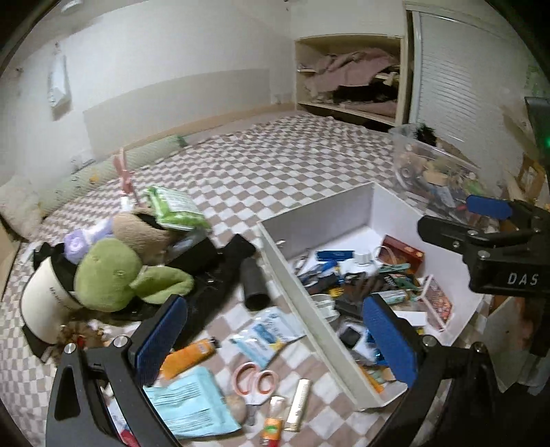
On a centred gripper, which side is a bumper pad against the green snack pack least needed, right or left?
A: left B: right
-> B: right
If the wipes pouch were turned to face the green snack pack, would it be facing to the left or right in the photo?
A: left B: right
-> A: left
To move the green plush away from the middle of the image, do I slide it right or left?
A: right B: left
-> B: left
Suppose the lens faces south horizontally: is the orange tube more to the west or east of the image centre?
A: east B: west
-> A: east
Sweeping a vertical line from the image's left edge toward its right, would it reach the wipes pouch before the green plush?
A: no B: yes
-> A: no
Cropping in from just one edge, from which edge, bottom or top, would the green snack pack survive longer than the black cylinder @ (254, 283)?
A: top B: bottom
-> B: bottom
